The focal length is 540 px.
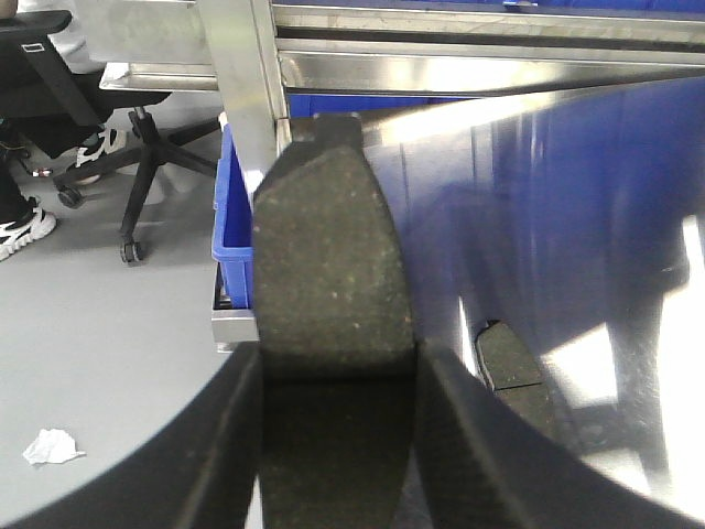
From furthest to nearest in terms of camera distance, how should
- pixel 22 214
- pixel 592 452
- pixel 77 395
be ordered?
pixel 22 214 → pixel 77 395 → pixel 592 452

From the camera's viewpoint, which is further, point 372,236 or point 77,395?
point 77,395

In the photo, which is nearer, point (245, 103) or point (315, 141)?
point (315, 141)

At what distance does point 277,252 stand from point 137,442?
3.989ft

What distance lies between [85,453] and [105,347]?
257 millimetres

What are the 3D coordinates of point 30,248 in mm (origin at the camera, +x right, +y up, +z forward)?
(-882, -22, 1557)

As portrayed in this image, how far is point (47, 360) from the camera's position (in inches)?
51.54

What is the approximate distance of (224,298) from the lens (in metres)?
0.964

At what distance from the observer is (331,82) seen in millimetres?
562

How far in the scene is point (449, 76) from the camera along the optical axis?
1.873ft

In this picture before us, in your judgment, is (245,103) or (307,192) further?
(245,103)

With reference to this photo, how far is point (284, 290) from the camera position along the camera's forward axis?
4.44 inches

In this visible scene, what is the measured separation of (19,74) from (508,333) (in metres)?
1.091

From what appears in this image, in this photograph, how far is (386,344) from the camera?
0.378 ft

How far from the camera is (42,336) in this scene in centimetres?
135.7

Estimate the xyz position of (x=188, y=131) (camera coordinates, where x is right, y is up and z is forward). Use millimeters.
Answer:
(-471, 339, 1692)

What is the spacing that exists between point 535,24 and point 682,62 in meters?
0.167

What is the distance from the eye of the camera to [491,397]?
0.304 feet

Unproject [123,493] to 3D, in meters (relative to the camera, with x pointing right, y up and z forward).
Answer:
(-0.026, -0.030, 0.065)

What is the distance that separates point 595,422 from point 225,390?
0.310 metres

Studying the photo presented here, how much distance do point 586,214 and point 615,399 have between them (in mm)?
168

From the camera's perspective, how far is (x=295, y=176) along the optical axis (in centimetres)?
11.1

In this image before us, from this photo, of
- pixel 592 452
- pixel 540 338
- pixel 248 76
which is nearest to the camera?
pixel 592 452
